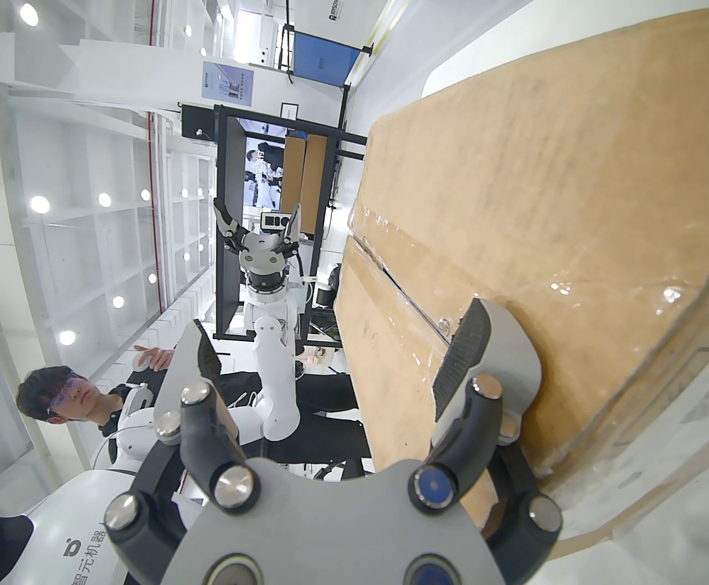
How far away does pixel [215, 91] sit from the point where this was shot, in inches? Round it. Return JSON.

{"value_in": 123}

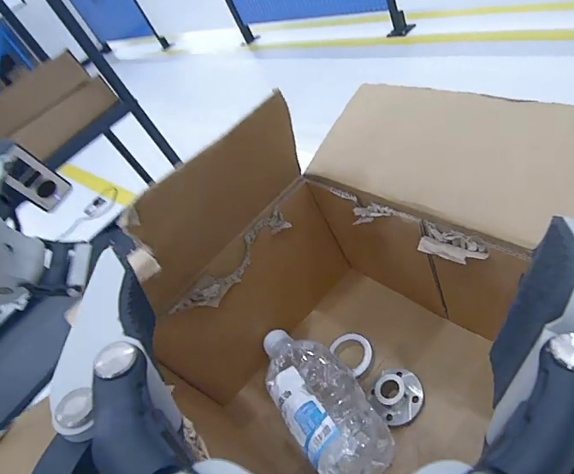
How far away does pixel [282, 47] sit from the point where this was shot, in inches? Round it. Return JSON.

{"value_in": 110}

